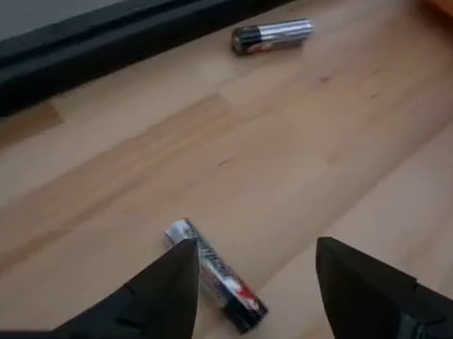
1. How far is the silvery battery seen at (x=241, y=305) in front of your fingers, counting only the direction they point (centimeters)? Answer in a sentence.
Moving straight along its axis, the tool tip reaches the level of the silvery battery seen at (x=241, y=305) after 1.8 centimeters.
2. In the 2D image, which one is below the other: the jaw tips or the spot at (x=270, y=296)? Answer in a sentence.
The spot at (x=270, y=296) appears below the jaw tips in the 2D image.
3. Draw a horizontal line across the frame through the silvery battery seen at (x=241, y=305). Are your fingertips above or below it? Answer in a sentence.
The fingertips appear above the silvery battery seen at (x=241, y=305) in the frame.
